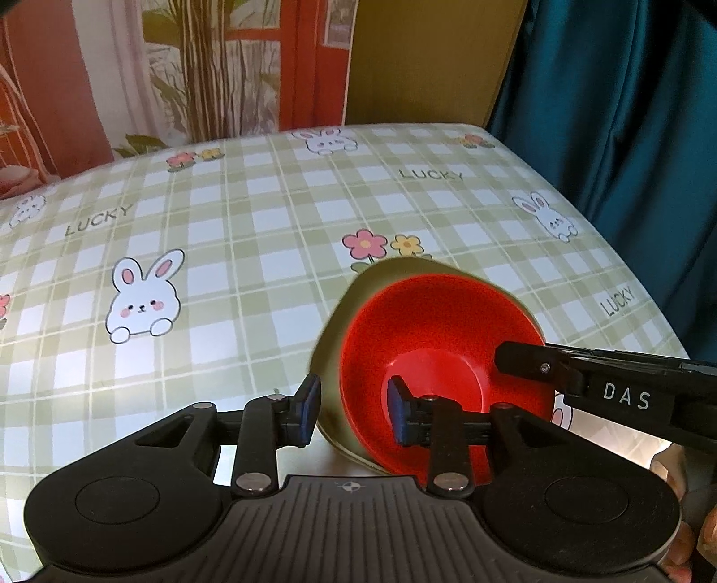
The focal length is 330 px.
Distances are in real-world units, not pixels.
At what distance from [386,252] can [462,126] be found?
1.332 feet

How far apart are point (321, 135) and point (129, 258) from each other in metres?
0.309

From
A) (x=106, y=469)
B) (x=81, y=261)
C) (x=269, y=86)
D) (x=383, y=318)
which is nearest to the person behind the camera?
(x=106, y=469)

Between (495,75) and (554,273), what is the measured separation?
448 mm

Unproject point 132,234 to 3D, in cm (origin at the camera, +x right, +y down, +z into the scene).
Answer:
(-21.0, -6.4, 26.1)

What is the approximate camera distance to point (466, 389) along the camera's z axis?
0.178 meters

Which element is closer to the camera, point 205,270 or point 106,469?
point 106,469

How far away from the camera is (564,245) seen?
1.119ft

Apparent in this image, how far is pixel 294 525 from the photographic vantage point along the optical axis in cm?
4.8

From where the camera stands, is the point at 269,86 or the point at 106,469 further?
the point at 269,86

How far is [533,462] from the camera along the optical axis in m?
0.060

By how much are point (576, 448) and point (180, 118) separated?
54.7cm

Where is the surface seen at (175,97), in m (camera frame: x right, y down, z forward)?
(-0.254, -0.290, 0.360)

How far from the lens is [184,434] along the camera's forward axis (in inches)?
2.86

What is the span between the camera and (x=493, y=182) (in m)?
0.398

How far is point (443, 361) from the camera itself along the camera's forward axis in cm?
18.6

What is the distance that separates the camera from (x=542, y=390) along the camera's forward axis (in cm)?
14.3
